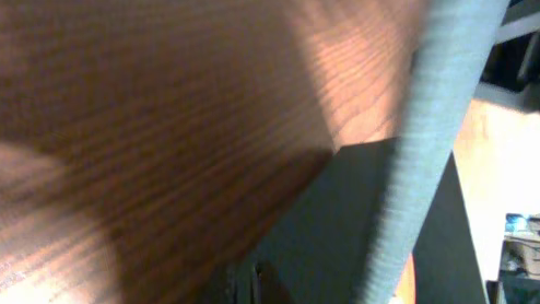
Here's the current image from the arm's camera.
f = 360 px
**Estimate how far from the lens the point at (18, 55) is. Roughly is fine.**
~12 cm.

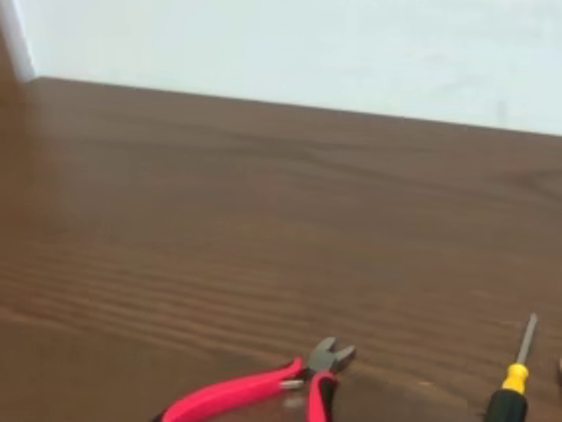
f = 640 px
**Estimate how far from the lens the point at (251, 91) is. Roughly is fine.**
~67 cm.

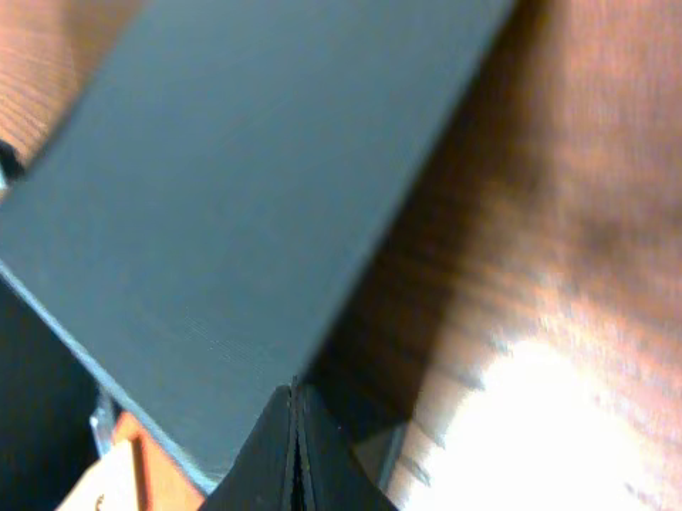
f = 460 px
**Estimate how far from the lens the point at (24, 212) is. Roughly is fine.**
~19 cm.

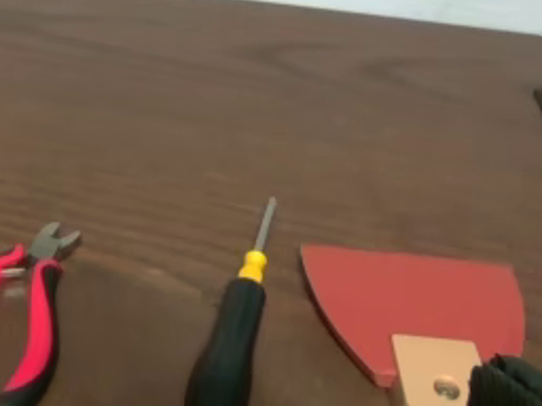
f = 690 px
**Estimate how far from the lens the point at (96, 151) is. Roughly is fine.**
~40 cm.

